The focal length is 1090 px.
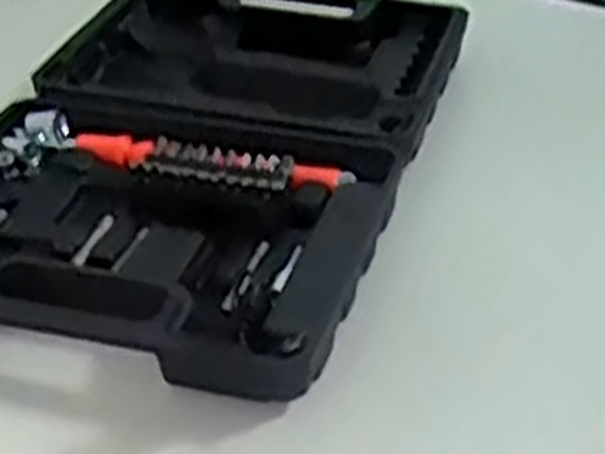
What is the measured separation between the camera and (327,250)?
0.47 metres

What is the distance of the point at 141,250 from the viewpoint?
0.50 m

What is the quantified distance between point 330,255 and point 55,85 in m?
0.21

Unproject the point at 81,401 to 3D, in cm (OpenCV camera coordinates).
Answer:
(-8.8, 6.9, 43.2)

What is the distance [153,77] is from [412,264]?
211mm

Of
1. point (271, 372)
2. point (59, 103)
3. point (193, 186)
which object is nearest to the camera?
point (271, 372)

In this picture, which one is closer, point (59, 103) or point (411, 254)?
point (59, 103)

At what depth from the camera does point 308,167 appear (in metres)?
0.52

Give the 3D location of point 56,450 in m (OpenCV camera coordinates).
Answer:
(-0.094, 0.086, 0.418)

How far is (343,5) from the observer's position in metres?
0.67

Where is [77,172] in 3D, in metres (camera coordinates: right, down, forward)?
(-0.113, -0.027, 0.553)

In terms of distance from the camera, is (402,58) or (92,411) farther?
(402,58)

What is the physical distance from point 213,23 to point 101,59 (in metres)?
0.07

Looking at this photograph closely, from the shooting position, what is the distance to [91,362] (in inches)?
17.50

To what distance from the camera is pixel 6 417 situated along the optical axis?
1.421 feet

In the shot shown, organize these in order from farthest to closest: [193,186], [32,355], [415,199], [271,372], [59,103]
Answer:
[415,199]
[59,103]
[193,186]
[32,355]
[271,372]

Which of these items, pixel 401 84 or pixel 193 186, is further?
pixel 401 84

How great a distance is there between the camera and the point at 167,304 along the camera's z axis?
437mm

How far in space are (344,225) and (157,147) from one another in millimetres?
119

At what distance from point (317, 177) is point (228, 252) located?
6.1 centimetres

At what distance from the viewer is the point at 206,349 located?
39.9cm

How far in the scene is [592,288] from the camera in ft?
1.87

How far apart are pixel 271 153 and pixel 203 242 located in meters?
0.07
